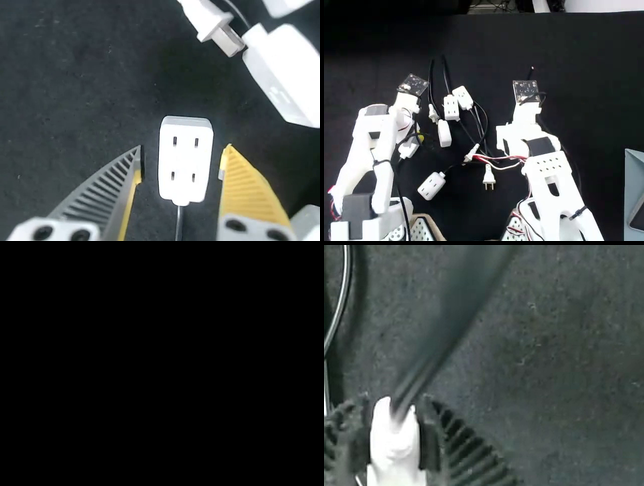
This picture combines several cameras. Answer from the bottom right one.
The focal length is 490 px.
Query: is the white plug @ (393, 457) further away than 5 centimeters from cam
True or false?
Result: true
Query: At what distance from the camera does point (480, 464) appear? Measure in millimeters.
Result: approx. 105 millimeters
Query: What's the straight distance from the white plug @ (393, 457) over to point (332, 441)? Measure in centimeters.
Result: approx. 1.7 centimeters
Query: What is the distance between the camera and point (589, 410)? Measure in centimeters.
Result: approx. 17.7 centimeters
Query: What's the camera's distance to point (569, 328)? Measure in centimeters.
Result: approx. 17.6 centimeters
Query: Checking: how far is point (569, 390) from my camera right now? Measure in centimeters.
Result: approx. 17.7 centimeters
